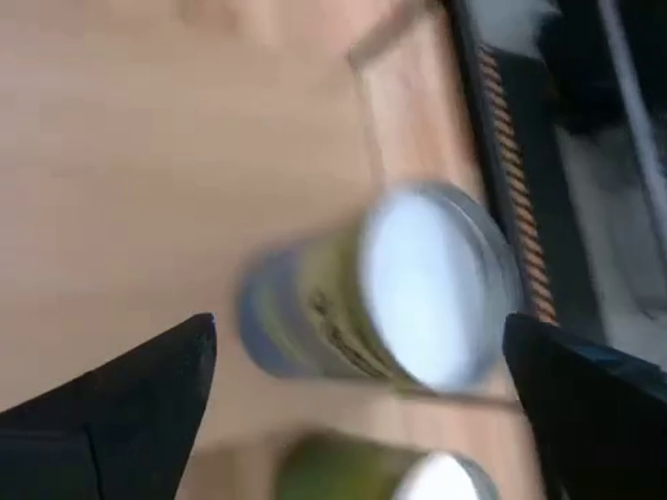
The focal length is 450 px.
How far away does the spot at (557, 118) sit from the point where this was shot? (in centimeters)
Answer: 209.8 centimeters
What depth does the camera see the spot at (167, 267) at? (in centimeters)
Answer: 19.3 centimeters
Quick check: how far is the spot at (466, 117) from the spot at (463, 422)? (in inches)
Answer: 10.0 inches
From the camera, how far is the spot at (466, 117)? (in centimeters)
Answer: 39.7 centimeters
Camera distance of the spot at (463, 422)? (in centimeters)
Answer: 32.4 centimeters
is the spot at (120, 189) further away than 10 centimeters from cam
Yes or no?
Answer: yes
